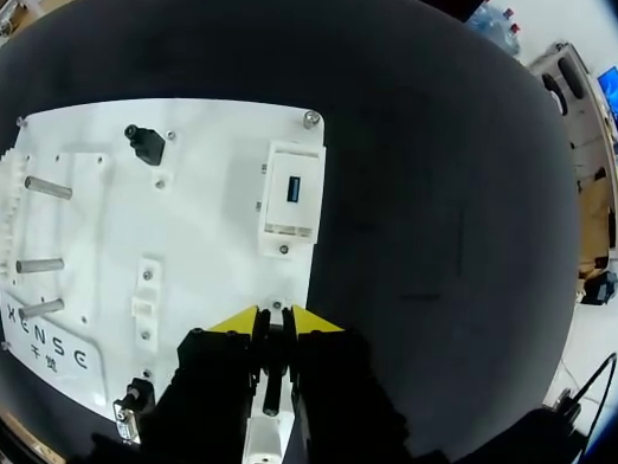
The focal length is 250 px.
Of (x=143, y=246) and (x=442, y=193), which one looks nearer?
(x=143, y=246)

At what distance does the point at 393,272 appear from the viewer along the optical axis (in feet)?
0.488

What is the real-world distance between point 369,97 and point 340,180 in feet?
0.219

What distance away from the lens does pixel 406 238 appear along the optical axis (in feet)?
0.495

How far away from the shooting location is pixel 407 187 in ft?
0.504

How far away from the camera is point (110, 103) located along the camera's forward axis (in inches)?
4.70

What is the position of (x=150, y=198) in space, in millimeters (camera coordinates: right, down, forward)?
(-91, -19, 123)

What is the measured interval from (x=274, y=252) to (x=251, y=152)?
0.188 feet

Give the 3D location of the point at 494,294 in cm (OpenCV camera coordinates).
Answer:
(15.4, 5.3, 16.1)

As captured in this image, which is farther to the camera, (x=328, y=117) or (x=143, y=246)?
(x=328, y=117)

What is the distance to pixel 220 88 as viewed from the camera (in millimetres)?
138

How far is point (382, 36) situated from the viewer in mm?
159

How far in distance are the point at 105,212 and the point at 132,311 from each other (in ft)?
0.211

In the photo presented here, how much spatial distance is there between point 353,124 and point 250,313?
0.416 feet

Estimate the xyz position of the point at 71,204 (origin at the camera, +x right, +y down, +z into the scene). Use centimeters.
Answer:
(-15.9, -1.6, 11.1)

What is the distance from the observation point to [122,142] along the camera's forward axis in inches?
4.76

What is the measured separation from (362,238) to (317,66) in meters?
0.122

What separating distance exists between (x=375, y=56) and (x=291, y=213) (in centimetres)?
14.9

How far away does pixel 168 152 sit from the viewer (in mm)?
126

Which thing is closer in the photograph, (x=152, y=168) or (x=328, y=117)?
(x=152, y=168)

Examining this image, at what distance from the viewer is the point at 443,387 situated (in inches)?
5.97
